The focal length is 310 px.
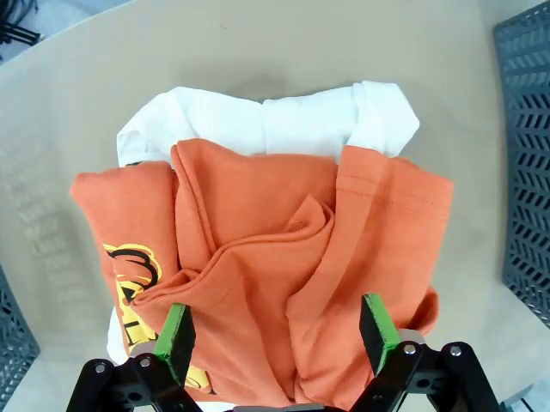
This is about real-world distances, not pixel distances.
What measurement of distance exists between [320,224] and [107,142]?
18.6 cm

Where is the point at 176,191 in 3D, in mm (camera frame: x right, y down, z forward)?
(-47, -7, 144)

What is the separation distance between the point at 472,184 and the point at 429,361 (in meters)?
0.214

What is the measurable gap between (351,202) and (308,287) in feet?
0.155

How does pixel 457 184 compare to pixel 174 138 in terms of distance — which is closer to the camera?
pixel 174 138

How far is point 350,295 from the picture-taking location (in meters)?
0.159

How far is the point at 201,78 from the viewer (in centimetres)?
21.5

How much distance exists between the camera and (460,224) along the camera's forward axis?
25.1 centimetres

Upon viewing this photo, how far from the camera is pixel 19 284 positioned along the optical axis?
25.3cm

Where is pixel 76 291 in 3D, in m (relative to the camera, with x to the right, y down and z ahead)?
(-0.194, 0.083, 0.255)

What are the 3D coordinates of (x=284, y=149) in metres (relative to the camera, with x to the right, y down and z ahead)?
(0.006, -0.033, 0.176)

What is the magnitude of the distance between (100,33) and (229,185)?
0.630 feet

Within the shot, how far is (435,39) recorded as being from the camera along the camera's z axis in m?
0.210

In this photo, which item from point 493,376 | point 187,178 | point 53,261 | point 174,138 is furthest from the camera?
point 493,376

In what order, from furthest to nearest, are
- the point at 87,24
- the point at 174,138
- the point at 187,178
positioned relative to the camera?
the point at 87,24, the point at 174,138, the point at 187,178

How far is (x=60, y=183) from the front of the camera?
0.229 metres

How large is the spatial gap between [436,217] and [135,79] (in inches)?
9.07

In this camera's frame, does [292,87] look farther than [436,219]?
Yes

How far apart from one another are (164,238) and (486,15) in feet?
1.069

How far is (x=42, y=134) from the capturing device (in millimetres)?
218

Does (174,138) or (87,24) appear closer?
(174,138)

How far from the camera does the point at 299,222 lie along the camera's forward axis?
14.6 cm

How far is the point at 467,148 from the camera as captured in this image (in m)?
0.234
